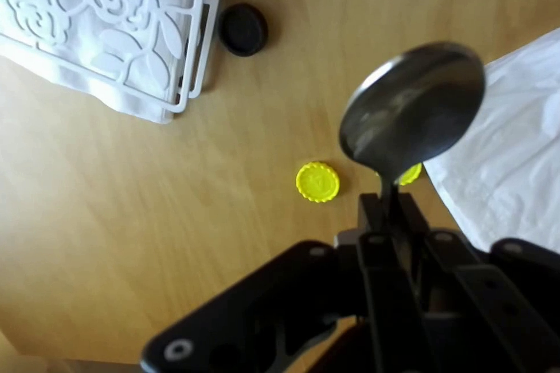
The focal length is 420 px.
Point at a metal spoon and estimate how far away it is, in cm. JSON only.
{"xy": [415, 101], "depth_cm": 13.5}
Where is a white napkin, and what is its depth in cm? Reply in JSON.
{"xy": [555, 177], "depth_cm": 26.7}
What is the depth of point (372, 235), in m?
0.128
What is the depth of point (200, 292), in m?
0.419
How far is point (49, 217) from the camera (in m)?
0.414
